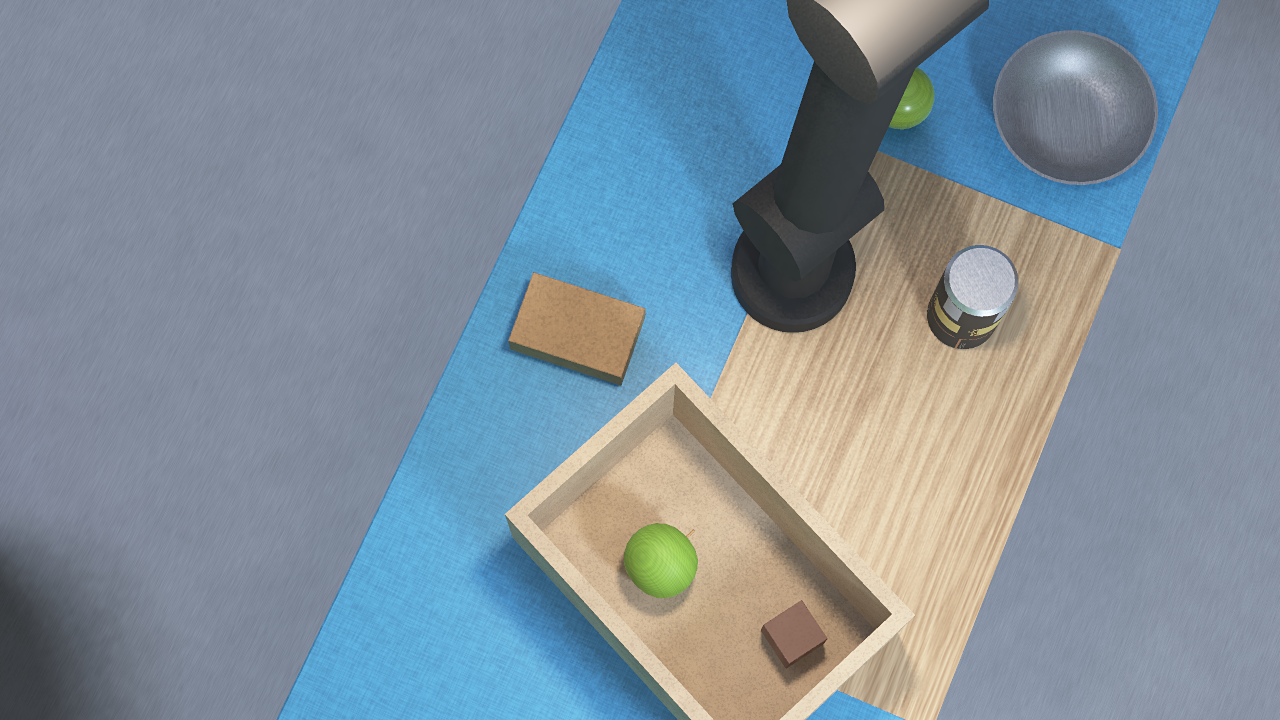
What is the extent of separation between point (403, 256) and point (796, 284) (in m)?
1.06

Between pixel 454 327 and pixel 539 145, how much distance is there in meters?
0.28

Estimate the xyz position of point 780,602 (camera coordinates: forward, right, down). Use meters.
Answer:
(1.902, 0.127, 0.220)

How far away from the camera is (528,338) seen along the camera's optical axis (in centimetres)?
193.4

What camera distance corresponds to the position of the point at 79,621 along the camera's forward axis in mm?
2725

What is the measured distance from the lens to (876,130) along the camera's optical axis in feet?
4.92

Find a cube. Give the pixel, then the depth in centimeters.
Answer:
(793, 634), 185.3 centimeters

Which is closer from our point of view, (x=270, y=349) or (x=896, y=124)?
(x=896, y=124)

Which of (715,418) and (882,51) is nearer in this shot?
(882,51)

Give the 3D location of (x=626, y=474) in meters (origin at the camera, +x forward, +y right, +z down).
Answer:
(1.931, -0.012, 0.105)

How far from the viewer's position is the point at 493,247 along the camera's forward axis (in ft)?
9.36

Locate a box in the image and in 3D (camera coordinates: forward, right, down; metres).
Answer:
(577,328), at (1.936, -0.058, -0.029)

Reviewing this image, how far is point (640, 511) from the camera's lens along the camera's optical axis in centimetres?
192.3

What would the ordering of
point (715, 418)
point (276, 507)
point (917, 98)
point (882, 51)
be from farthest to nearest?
point (276, 507)
point (917, 98)
point (715, 418)
point (882, 51)

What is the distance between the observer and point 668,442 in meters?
1.94

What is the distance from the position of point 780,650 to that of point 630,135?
0.52m

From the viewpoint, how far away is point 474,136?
9.495ft

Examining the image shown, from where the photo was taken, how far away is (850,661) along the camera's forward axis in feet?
5.81

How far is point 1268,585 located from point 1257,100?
0.68m
